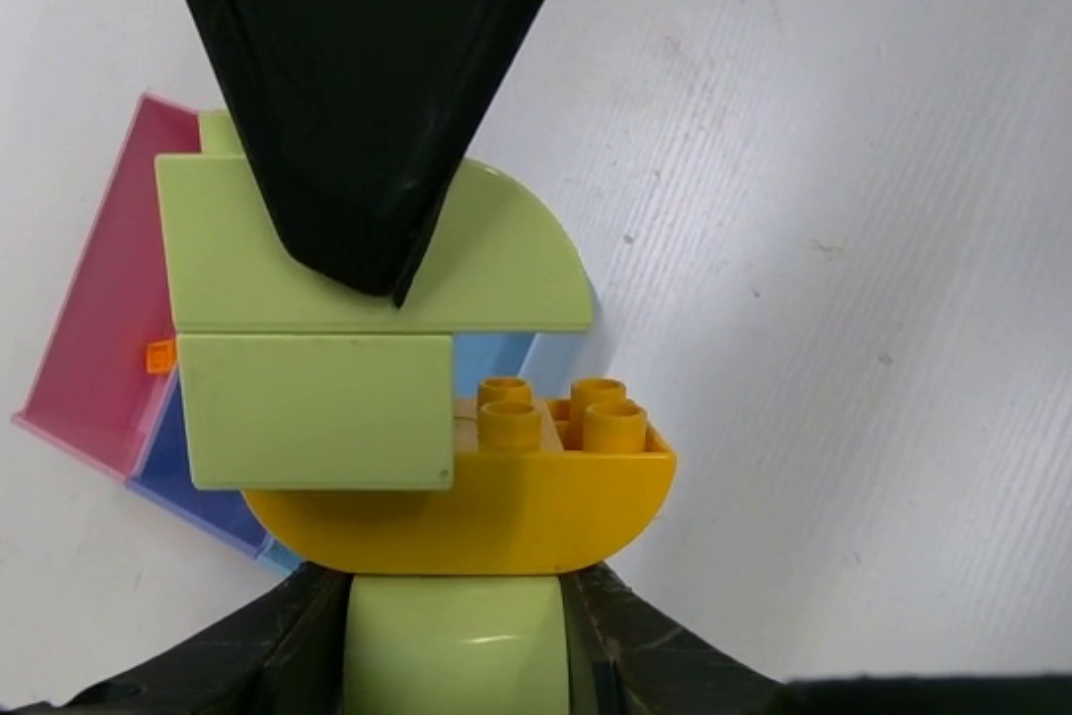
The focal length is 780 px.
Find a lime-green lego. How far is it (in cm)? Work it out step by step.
Location: (289, 411)
Edge pixels: (184, 411), (451, 411)
Apparent size = 451 - 184 = 267 px
Physical size ≈ 3.1 cm
Depth = focal length · physical size / apparent size = 780 · 3.1 / 267 = 9.1 cm
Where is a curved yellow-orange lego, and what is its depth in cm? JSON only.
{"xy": [559, 478], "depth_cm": 10.7}
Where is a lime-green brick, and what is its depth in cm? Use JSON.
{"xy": [455, 662], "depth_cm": 10.6}
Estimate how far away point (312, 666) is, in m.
0.096
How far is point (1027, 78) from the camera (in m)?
0.317
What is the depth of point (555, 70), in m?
0.374
